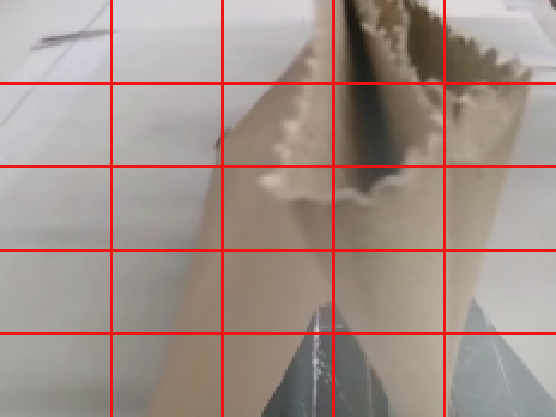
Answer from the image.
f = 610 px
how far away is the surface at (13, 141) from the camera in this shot 33.9cm
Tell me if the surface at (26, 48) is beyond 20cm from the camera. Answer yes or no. yes
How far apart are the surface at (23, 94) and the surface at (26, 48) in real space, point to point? 7.3cm
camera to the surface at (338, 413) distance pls 6.2cm
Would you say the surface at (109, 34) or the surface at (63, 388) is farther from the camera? the surface at (109, 34)
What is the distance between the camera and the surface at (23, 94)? 38.4cm
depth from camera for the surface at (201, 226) 26.8cm
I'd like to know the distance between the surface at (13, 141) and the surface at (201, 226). 13.5cm
